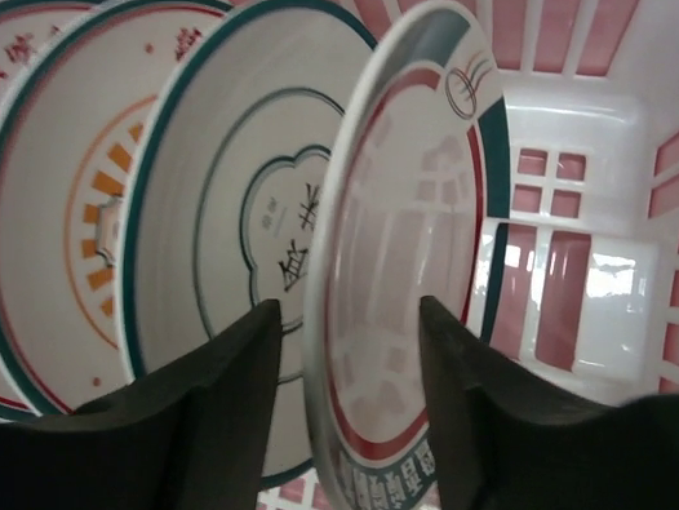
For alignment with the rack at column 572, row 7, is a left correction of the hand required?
no
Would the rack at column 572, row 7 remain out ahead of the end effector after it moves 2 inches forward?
yes
